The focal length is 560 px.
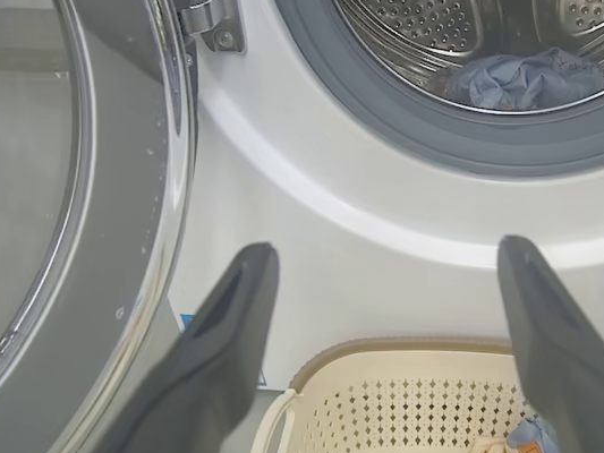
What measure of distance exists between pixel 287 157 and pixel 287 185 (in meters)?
0.021

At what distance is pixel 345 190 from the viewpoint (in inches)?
17.33

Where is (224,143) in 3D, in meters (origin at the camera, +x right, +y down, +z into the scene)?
(-0.055, -0.060, 0.412)

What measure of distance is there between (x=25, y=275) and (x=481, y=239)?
1.020ft

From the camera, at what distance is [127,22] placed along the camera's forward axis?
219 mm

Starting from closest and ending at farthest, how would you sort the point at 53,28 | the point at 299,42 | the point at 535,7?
the point at 53,28 → the point at 299,42 → the point at 535,7

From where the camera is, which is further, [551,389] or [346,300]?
[346,300]

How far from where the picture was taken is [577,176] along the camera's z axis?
1.262ft

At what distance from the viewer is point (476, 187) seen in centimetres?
41.3

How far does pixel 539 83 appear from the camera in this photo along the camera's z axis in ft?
1.541

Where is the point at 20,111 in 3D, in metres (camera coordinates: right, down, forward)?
(-0.128, -0.054, 0.275)

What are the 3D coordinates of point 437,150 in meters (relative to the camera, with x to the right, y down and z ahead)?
(0.100, -0.056, 0.401)

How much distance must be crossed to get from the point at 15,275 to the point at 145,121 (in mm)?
106

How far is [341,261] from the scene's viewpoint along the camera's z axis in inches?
18.40

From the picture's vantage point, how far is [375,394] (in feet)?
1.743

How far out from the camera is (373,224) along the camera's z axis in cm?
44.7

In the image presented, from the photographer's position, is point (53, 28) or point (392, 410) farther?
point (392, 410)

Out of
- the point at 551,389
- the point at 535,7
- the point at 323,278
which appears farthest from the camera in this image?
the point at 535,7

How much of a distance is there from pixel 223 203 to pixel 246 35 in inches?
5.31

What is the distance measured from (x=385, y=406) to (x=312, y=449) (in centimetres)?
7.5

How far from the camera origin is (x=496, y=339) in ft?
1.578

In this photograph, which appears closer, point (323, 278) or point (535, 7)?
point (323, 278)

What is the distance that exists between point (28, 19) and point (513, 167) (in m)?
0.311
